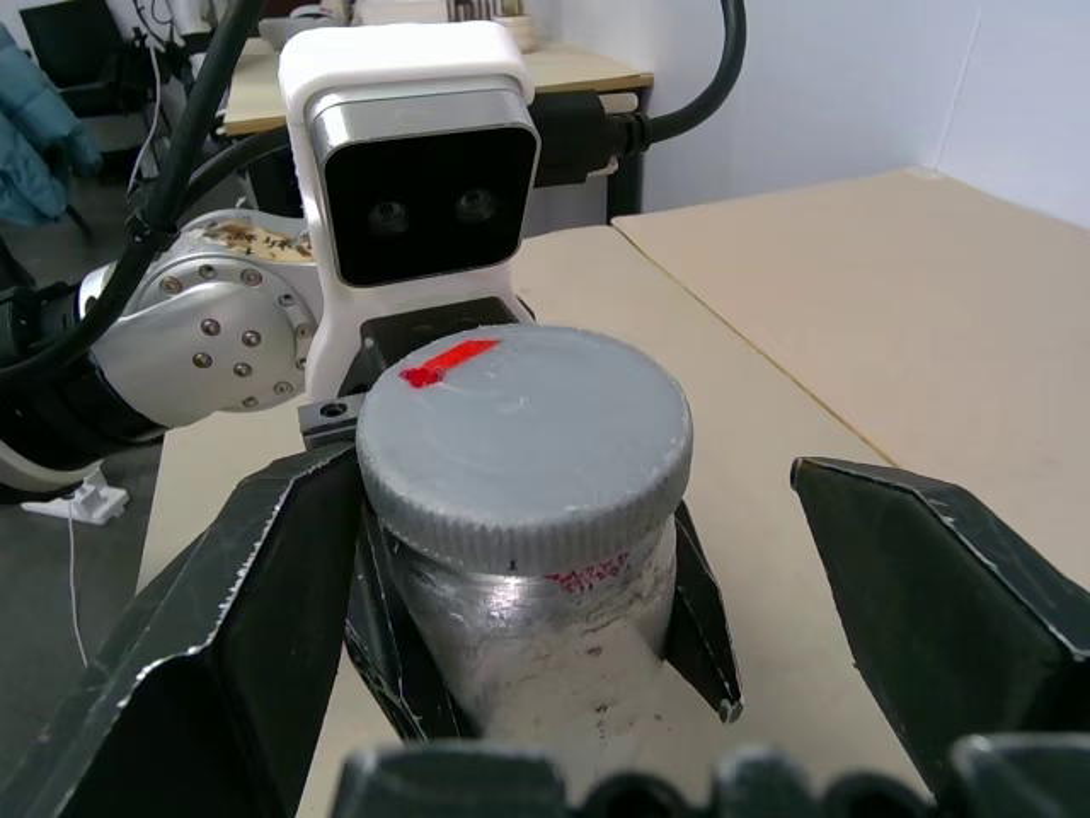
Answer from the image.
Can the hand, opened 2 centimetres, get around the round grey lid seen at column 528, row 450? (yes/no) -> No
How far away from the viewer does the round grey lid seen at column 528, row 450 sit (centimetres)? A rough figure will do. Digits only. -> 8
